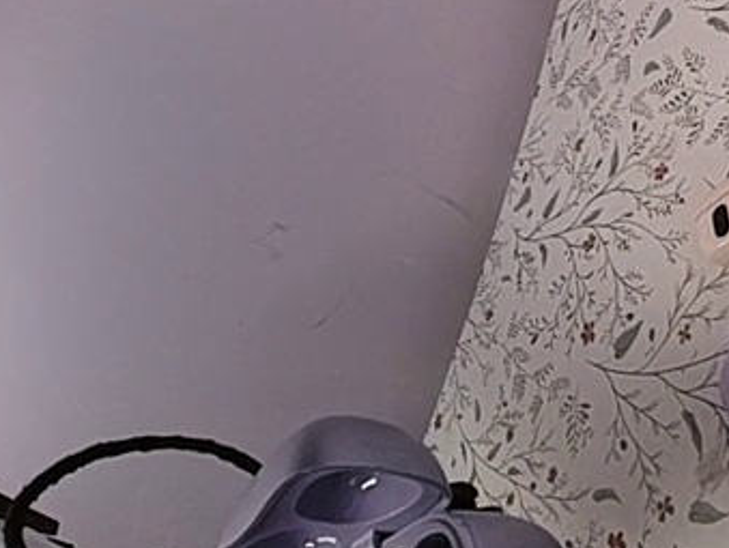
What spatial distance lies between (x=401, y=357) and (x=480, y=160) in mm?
237

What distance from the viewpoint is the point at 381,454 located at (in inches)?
4.21

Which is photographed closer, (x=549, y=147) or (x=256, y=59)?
(x=549, y=147)

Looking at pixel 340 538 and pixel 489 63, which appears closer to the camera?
pixel 340 538

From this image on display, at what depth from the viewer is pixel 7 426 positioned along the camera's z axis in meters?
0.723

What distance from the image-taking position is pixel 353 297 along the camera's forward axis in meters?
0.792

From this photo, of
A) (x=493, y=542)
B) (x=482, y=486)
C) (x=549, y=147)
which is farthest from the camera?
(x=549, y=147)

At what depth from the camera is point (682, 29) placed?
1.610 ft

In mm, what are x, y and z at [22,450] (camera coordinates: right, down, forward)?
(-371, 198, 729)

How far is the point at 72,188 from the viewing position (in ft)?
2.349

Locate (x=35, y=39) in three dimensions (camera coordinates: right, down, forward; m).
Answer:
(-0.346, -0.245, 0.690)

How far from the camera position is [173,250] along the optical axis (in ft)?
2.447

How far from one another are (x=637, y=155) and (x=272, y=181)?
389 millimetres

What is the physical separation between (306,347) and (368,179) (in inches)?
7.56

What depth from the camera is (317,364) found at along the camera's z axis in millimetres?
790

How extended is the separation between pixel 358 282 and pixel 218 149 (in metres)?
0.206

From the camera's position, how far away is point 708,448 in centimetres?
36.2

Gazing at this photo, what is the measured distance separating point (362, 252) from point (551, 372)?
11.76 inches

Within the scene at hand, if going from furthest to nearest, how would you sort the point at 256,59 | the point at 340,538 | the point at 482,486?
the point at 256,59 > the point at 482,486 > the point at 340,538

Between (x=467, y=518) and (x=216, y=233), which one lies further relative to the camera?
(x=216, y=233)

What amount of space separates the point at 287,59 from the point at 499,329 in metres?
0.357

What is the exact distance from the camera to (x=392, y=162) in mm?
786

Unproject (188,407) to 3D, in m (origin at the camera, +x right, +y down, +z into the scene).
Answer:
(-0.188, 0.144, 0.764)
